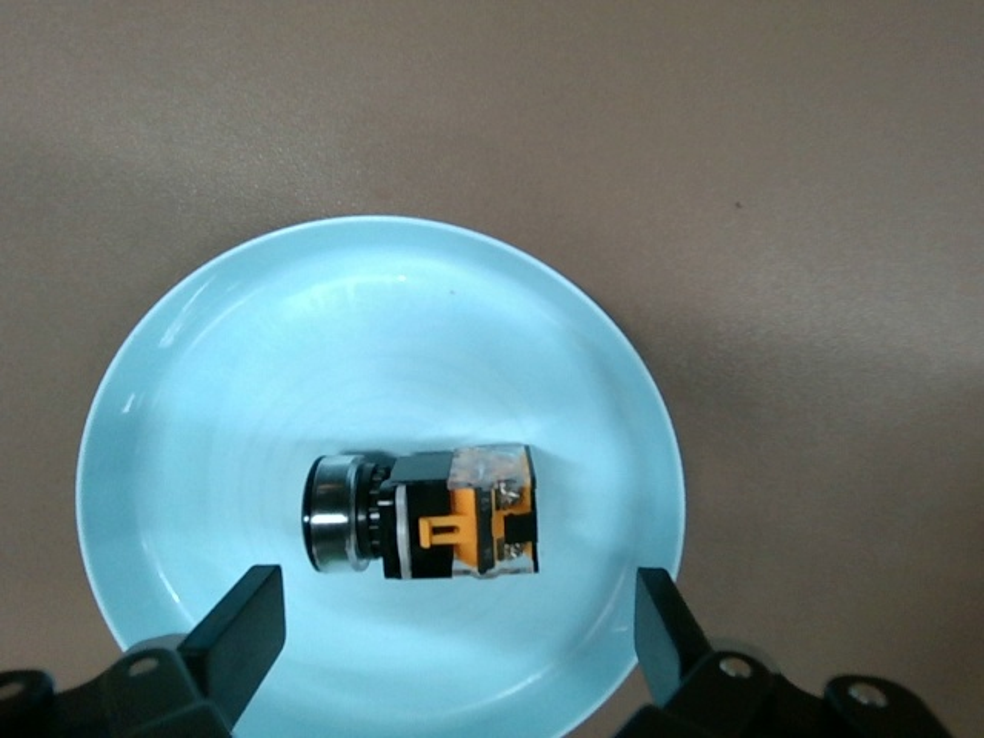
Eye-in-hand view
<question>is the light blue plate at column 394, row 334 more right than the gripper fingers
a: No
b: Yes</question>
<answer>a</answer>
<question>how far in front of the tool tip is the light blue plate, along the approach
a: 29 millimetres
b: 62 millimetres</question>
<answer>a</answer>
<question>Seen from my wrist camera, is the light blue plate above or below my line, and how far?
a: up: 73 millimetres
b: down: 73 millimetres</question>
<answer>a</answer>
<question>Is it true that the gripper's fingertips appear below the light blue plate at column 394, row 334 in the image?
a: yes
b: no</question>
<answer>a</answer>
